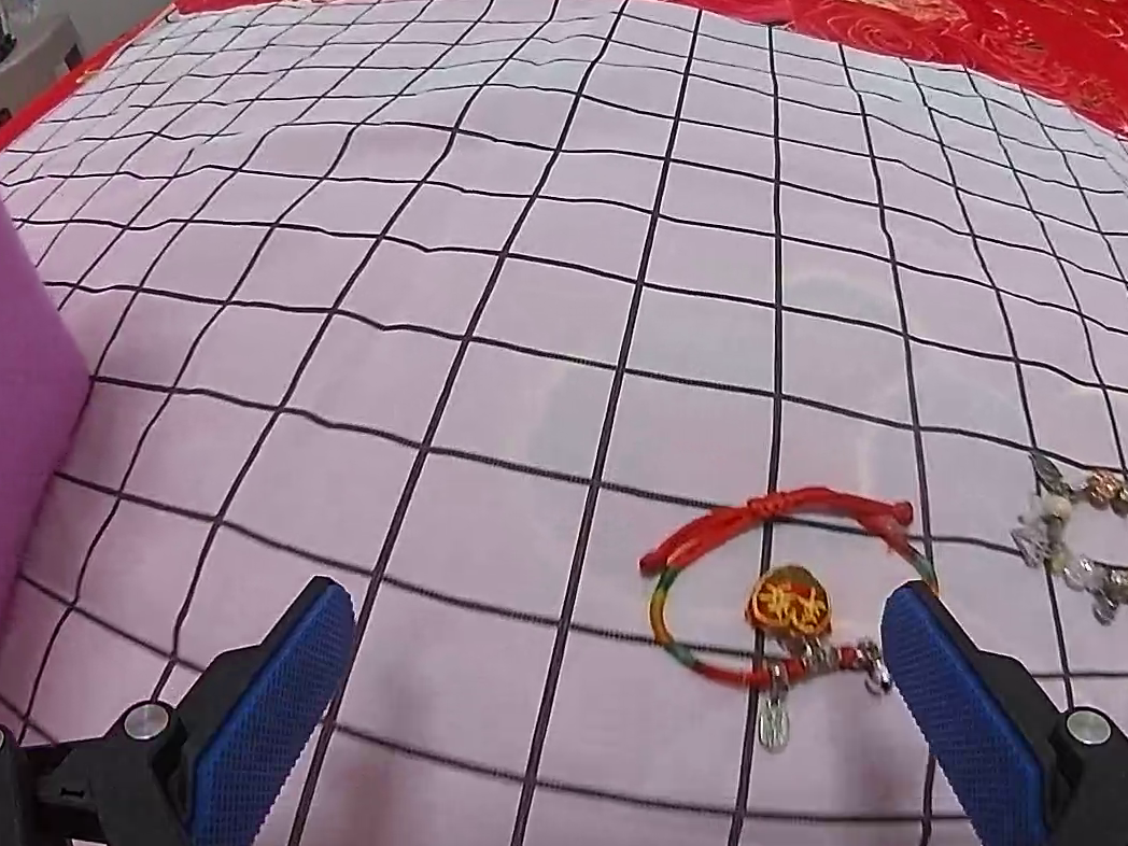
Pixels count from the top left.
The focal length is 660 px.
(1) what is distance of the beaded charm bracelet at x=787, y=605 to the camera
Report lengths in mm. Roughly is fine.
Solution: 148
